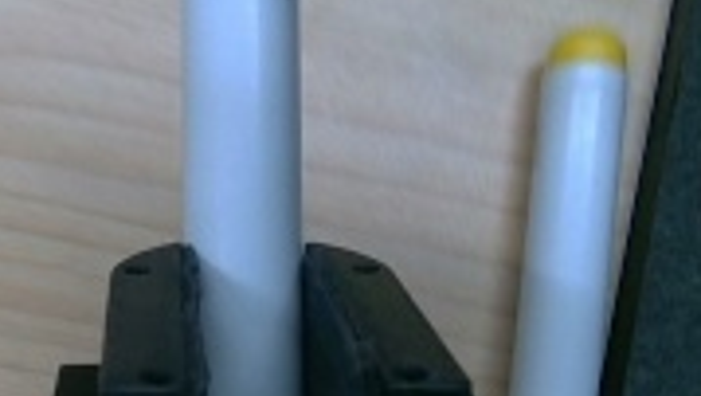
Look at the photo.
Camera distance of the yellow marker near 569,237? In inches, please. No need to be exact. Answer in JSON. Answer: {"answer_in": 6}
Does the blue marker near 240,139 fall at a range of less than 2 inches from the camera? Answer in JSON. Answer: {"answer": false}
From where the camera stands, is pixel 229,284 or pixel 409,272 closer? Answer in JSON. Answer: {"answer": "pixel 229,284"}
